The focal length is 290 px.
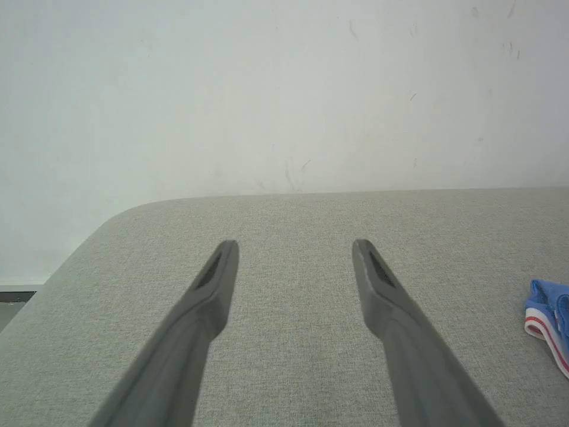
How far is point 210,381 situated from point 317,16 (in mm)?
516

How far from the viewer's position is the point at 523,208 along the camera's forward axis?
1.183 ft

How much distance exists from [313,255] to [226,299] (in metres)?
0.232

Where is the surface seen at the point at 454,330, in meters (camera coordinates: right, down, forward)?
(0.132, 0.091, 0.220)

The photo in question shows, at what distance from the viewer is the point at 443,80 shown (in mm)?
501

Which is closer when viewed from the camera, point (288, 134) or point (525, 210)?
point (525, 210)

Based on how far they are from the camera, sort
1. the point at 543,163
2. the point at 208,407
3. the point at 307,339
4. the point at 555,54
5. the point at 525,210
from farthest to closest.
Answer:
the point at 543,163 → the point at 555,54 → the point at 525,210 → the point at 307,339 → the point at 208,407

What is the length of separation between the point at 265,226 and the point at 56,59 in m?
0.491

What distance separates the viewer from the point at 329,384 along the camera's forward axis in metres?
0.201

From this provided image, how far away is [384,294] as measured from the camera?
7.7 cm

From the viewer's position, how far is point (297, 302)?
0.856 feet

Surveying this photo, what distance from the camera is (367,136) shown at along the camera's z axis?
22.17 inches

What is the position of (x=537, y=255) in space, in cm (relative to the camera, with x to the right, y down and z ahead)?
(25.9, 4.4, 27.9)

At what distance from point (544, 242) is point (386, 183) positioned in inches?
13.34

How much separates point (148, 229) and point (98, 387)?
0.736 ft

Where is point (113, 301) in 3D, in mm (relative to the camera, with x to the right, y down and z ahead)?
(-166, 86, 297)

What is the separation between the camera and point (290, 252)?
12.68 inches

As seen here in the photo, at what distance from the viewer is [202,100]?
0.545 meters

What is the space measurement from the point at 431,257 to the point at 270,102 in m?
0.395

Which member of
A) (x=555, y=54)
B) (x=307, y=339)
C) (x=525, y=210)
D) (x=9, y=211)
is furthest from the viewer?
(x=9, y=211)

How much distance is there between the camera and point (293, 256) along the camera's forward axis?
317 mm

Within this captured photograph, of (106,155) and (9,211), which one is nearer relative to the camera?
(106,155)

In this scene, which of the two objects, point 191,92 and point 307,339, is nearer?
point 307,339
